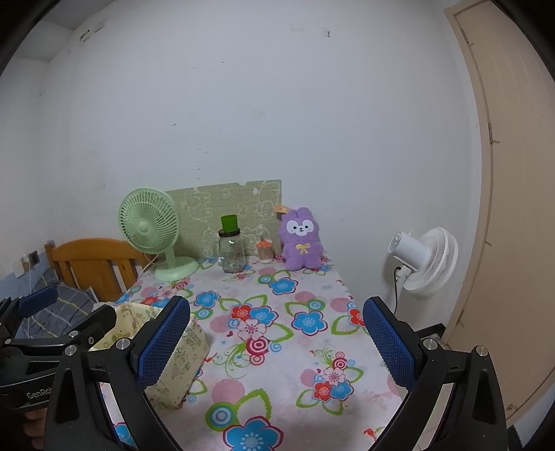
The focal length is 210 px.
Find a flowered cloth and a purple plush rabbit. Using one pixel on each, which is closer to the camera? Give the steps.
Flowered cloth: at (293, 373), depth ≈ 32.2 cm
Purple plush rabbit: at (303, 249), depth ≈ 68.3 cm
Comparison: 32.2 < 68.3
Answer: flowered cloth
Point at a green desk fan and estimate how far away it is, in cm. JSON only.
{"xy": [147, 217], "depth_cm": 54.6}
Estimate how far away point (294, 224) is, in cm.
72.3
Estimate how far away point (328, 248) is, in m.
0.837
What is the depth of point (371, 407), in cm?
22.9
